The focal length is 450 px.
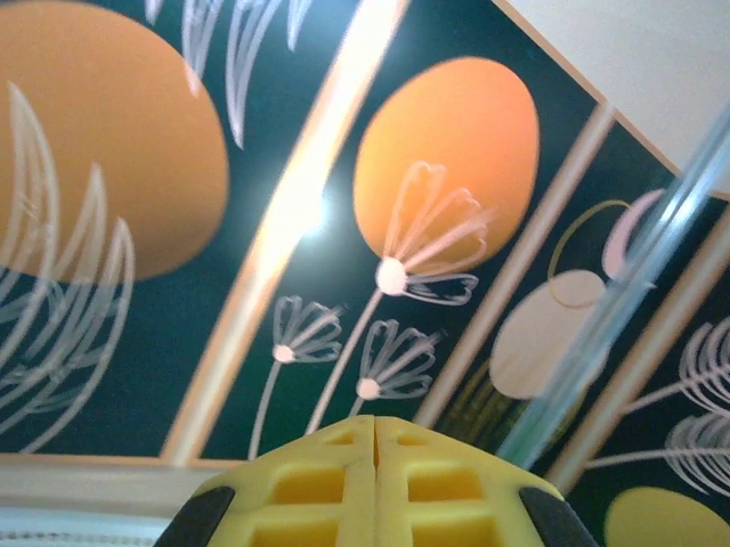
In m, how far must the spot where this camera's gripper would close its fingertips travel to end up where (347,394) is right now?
0.53

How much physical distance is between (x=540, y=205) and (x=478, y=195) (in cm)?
11.4

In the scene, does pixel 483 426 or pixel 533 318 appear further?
pixel 483 426

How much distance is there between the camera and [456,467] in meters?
0.07

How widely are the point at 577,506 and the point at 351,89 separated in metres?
0.75

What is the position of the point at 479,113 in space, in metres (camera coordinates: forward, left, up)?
(0.511, -0.133, 0.185)

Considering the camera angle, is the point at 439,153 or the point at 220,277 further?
the point at 439,153

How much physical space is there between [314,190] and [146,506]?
0.41m

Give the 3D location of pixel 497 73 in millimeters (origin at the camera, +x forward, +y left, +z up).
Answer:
(499, -150, 226)

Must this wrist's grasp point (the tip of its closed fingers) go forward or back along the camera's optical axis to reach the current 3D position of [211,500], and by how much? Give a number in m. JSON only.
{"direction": "back", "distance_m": 0.033}

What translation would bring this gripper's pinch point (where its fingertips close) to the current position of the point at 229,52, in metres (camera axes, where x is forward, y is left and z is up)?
(0.285, 0.114, 0.223)

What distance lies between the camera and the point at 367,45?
42.5cm

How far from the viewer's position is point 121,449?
1.623 ft

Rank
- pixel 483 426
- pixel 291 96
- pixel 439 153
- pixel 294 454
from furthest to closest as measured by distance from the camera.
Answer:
pixel 483 426 > pixel 439 153 > pixel 291 96 > pixel 294 454

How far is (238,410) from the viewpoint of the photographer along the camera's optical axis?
544mm

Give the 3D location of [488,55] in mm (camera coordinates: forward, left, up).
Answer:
(484, -136, 239)

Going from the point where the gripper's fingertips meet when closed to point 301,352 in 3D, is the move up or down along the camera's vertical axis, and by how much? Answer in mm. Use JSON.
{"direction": "down", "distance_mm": 59}

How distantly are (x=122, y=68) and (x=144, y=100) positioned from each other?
1.05 inches

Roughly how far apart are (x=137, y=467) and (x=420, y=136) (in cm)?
49.1

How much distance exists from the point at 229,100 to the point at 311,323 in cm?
25.9

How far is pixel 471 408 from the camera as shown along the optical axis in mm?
751

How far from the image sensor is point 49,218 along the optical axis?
37.2cm

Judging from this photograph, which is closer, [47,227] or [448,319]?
[47,227]

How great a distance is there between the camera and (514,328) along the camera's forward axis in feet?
2.33

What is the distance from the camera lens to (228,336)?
49.4cm

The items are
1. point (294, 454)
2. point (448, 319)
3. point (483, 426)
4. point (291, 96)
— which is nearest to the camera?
point (294, 454)

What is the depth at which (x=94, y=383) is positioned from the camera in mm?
449
